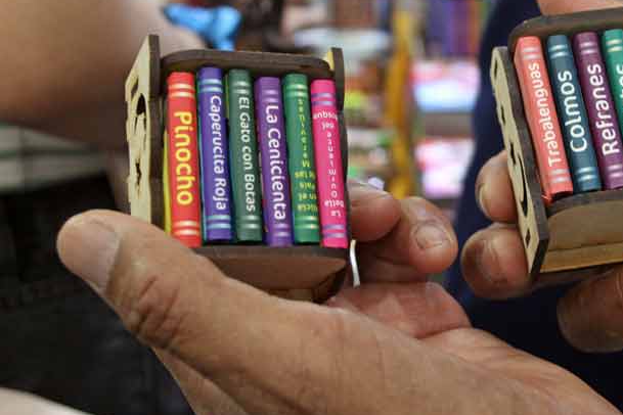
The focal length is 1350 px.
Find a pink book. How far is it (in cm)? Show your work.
Pixel: (328, 166)
Edge pixels: (320, 80), (337, 247)
Size in pixels = √((337 - 320)² + (247 - 80)²) = 168 px
Real size ≈ 4.5 cm
Distance = focal length × real size / size in pixels = 1350 × 4.5 / 168 = 36.2 cm
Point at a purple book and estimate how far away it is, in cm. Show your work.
Pixel: (214, 155)
Edge pixels: (210, 67), (218, 239)
Size in pixels = √((218 - 210)² + (239 - 67)²) = 172 px
Real size ≈ 4.5 cm
Distance = focal length × real size / size in pixels = 1350 × 4.5 / 172 = 35.3 cm
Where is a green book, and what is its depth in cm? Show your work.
Pixel: (242, 157)
Edge pixels: (236, 70), (249, 241)
Size in pixels = √((249 - 236)² + (241 - 70)²) = 171 px
Real size ≈ 4.5 cm
Distance = focal length × real size / size in pixels = 1350 × 4.5 / 171 = 35.5 cm
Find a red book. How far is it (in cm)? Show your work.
Pixel: (183, 159)
Edge pixels: (179, 72), (187, 245)
Size in pixels = √((187 - 179)² + (245 - 72)²) = 173 px
Real size ≈ 4.5 cm
Distance = focal length × real size / size in pixels = 1350 × 4.5 / 173 = 35.1 cm
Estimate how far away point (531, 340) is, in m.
0.469
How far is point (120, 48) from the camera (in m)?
0.408
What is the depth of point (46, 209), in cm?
42.9
